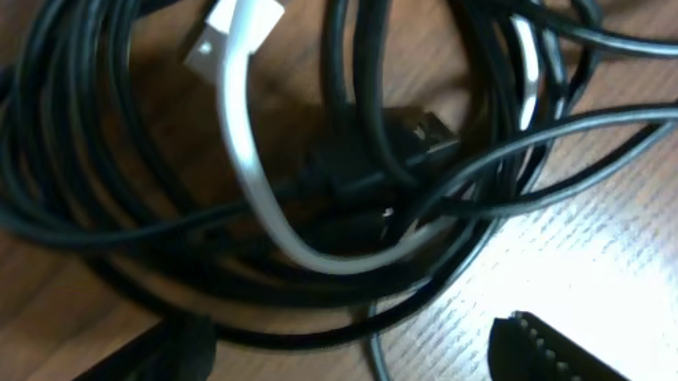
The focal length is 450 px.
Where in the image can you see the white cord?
[242,151]

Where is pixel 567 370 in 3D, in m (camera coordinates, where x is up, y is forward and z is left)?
(-0.028, 0.069, -0.036)

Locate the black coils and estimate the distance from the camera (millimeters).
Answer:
[76, 193], 114 millimeters

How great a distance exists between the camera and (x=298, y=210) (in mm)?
122

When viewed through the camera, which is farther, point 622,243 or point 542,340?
point 622,243

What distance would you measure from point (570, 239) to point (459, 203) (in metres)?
0.049

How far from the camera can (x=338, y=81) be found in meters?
0.119

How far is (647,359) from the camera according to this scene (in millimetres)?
141

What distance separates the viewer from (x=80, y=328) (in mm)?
126

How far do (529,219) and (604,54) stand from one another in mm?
53

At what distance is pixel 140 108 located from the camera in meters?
0.118

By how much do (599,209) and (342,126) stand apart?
8.2 cm

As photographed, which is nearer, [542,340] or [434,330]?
[542,340]

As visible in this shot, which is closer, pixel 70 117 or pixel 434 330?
pixel 70 117

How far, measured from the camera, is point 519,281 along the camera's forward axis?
134mm

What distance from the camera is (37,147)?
0.110m

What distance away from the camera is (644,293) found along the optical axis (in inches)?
5.42

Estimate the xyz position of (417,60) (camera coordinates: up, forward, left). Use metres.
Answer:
(0.036, 0.121, -0.022)

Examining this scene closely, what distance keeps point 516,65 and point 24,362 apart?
158mm
